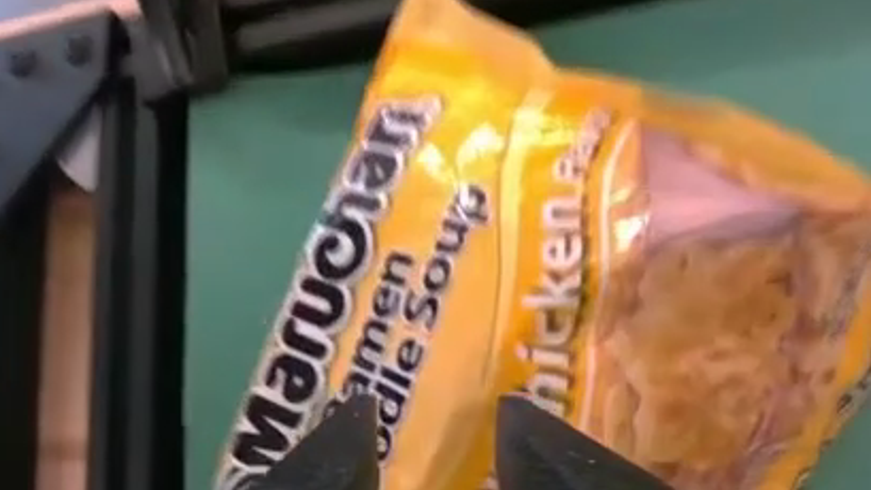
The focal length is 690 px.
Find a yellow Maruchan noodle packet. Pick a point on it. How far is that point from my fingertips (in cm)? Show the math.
Where the fingertips would meet: pixel (437, 426), depth: about 11.0 cm
Yellow Maruchan noodle packet: pixel (603, 235), depth: about 12.0 cm
Ahead = object depth - fingertip depth = 12.0 - 11.0 = 1.0 cm
Right of the fingertips: about 3.0 cm
Down from the fingertips: about -3.1 cm
Straight-line distance = sqrt(ahead^2 + right^2 + down^2) = sqrt(1.0^2 + 3.0^2 + (-3.1)^2) = 4.4 cm
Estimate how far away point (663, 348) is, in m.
0.118
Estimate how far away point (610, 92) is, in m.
0.139
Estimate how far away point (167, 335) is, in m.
0.182
